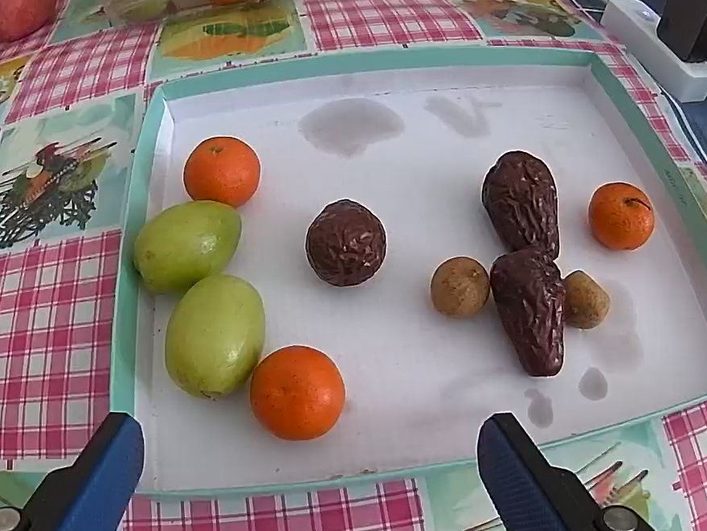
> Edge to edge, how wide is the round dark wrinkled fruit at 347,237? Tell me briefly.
Just about 3.5 centimetres.
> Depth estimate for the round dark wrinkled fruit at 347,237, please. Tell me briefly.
Looks like 20.1 centimetres.
